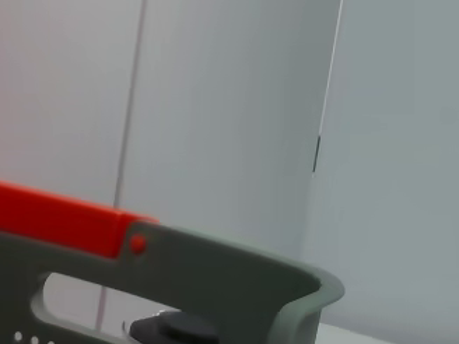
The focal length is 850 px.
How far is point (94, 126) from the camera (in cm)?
58.3
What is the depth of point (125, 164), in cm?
62.3
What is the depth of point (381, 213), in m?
0.954
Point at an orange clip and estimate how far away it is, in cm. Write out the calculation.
Position in the image: (16, 210)
Edge pixels: (16, 233), (25, 188)
Apparent size = √((25 - 16)² + (233 - 188)²) = 46 px
True size ≈ 2.4 cm
Depth = focal length × true size / apparent size = 850 × 2.4 / 46 = 44.3 cm
